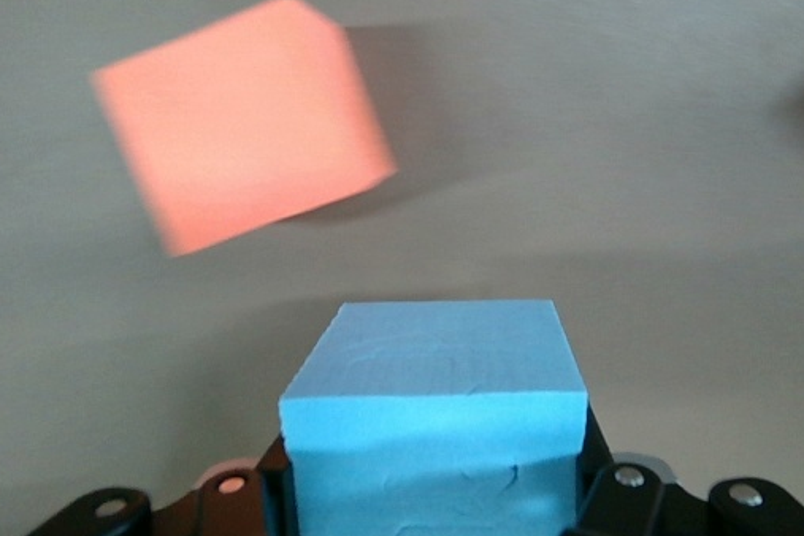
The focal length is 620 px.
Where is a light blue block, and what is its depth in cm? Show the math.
Location: (435, 414)
Edge pixels: (284, 436), (582, 436)
Size in the image = 582 - 284 = 298 px
Physical size ≈ 6.0 cm
Depth = focal length * physical size / size in the image = 620 * 6.0 / 298 = 12.5 cm
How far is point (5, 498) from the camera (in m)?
0.255
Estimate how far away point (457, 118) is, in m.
0.241
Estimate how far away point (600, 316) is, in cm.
25.2
